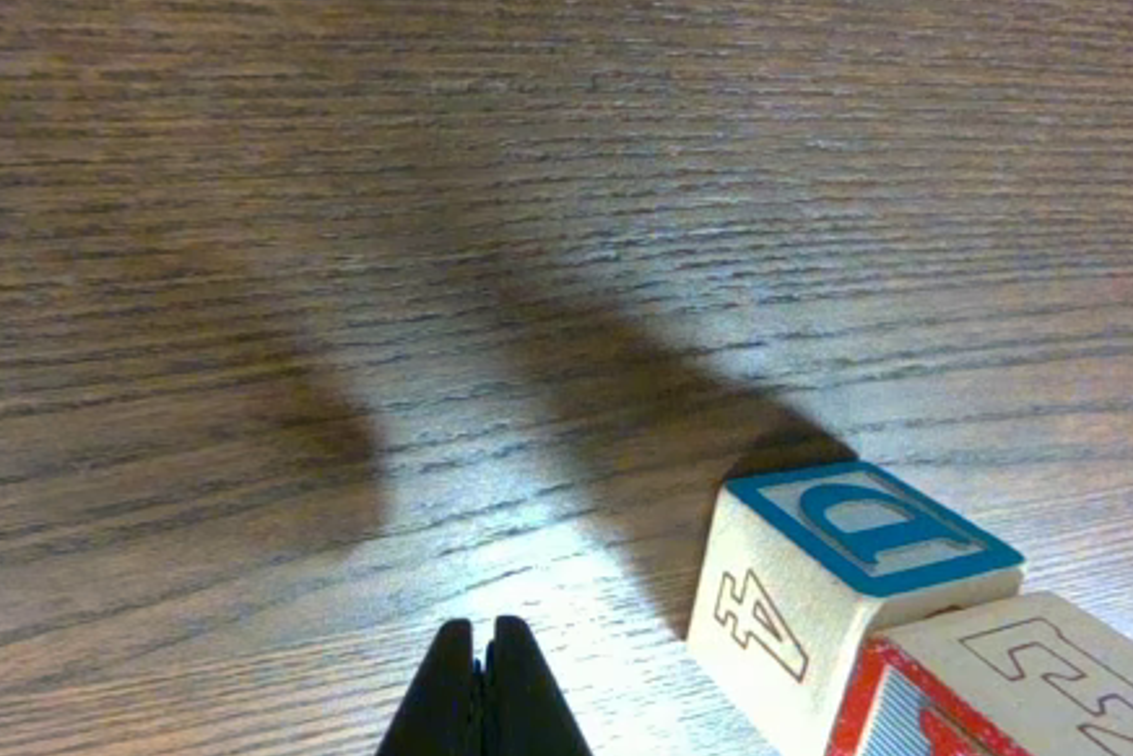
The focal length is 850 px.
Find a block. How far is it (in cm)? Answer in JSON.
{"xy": [843, 557], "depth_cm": 10.8}
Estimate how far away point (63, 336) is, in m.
0.082
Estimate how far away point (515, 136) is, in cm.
9.3
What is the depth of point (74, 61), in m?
0.074
